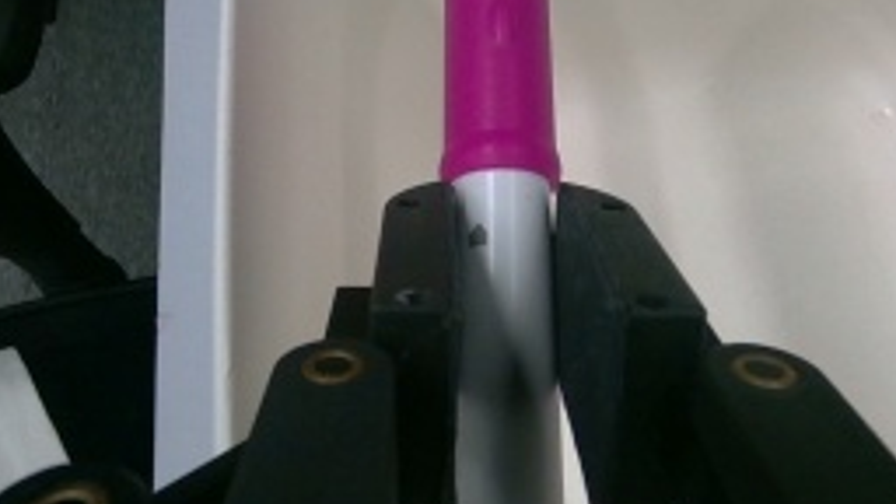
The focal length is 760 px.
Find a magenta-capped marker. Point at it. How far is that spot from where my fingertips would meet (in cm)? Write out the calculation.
Where the fingertips would meet: pixel (486, 233), depth ~ 11.2 cm
Magenta-capped marker: pixel (498, 75), depth ~ 11.7 cm
Ahead = object depth - fingertip depth = 11.7 - 11.2 = 0.5 cm
Right of the fingertips ~ 0.2 cm
Down from the fingertips ~ -2.4 cm
Straight-line distance = sqrt(ahead**2 + right**2 + down**2) = sqrt(0.5**2 + 0.2**2 + (-2.4)**2) = 2.5 cm
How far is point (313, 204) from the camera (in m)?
0.14
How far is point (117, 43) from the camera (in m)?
1.16
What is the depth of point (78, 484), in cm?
5.8
